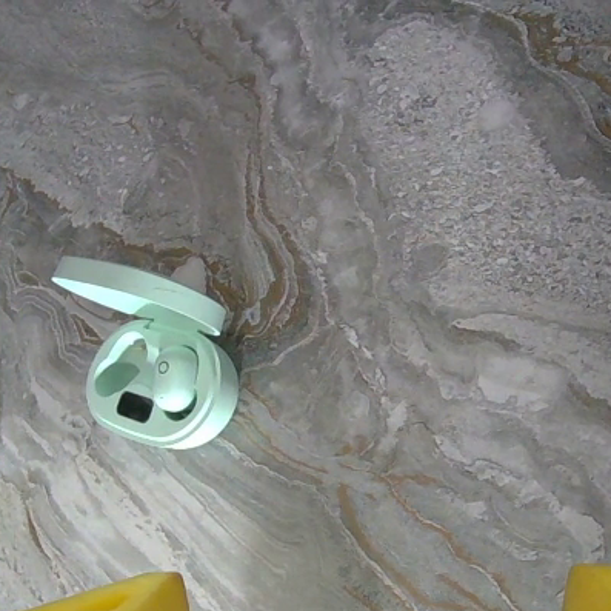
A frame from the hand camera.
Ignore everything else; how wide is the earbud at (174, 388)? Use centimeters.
Looks like 1.3cm.

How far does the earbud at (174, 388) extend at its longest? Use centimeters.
2.1cm, roughly.

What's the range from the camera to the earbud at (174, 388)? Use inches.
7.5in.

